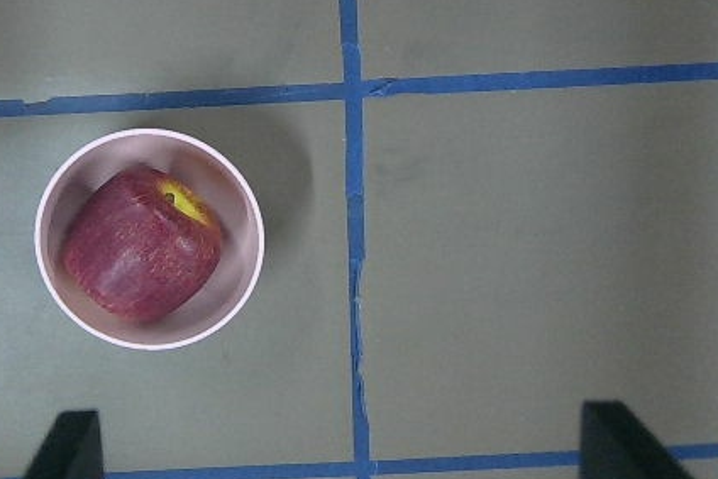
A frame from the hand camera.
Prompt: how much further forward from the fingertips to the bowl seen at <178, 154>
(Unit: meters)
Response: About 0.281 meters.

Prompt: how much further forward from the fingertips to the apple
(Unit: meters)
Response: About 0.247 meters.

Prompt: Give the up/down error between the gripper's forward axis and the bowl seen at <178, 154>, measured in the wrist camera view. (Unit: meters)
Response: Up: 0.021 meters.

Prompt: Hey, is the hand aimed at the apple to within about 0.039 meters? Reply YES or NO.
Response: NO.

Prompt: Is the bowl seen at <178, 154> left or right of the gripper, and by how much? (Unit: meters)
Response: Left: 0.070 meters.

